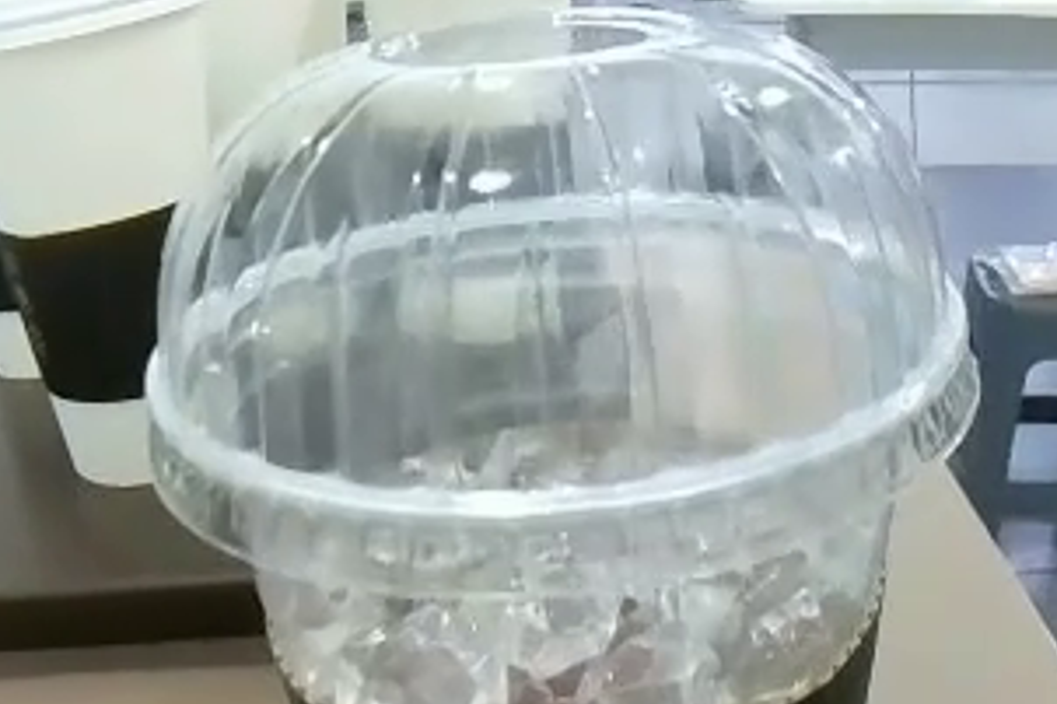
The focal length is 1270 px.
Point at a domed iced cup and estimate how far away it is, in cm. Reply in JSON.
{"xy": [561, 369], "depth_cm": 11.4}
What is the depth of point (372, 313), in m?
0.117
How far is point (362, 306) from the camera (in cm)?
11.8
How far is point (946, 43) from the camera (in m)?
1.528
